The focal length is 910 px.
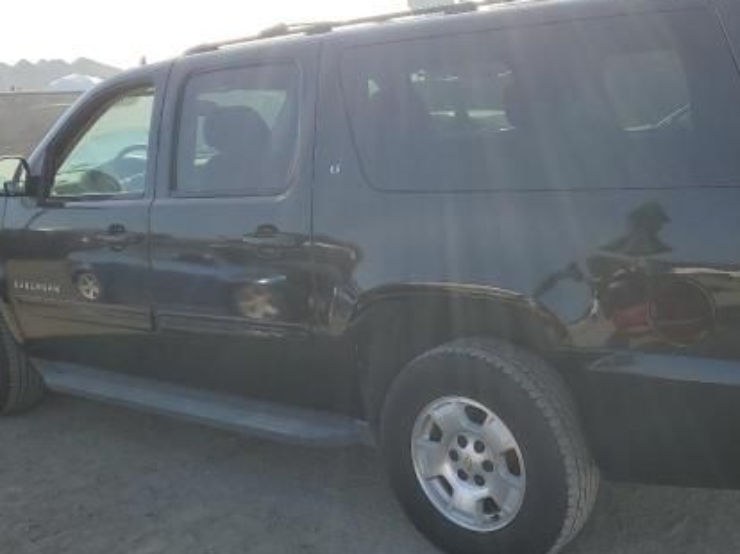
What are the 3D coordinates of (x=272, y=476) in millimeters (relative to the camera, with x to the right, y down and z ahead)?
(-437, 900, 4146)

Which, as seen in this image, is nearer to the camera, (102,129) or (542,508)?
(542,508)

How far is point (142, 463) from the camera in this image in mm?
4418

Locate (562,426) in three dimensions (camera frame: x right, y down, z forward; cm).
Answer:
(60, 47, 283)

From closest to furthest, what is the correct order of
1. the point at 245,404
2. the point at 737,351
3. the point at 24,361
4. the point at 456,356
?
the point at 737,351, the point at 456,356, the point at 245,404, the point at 24,361

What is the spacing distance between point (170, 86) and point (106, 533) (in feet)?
6.18

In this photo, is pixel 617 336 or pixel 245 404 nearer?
pixel 617 336

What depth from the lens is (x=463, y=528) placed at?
3.16m

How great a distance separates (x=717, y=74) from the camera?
251 centimetres

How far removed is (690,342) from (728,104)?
68cm

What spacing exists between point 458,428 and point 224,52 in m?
1.87

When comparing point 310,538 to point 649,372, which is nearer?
point 649,372

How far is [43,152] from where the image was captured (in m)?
4.61

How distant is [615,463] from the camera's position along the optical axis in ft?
9.25

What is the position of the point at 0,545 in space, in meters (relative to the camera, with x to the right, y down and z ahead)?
(-1.45, 1.06, 3.71)

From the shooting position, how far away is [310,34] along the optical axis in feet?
11.8

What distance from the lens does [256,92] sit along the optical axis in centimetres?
375

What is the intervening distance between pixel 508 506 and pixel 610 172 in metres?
1.17

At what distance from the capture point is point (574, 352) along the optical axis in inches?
109

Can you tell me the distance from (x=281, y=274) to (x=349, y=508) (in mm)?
1024

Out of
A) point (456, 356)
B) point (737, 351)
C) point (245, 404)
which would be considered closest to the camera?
point (737, 351)

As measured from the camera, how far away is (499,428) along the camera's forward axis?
300cm

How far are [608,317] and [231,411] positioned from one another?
1.81 m
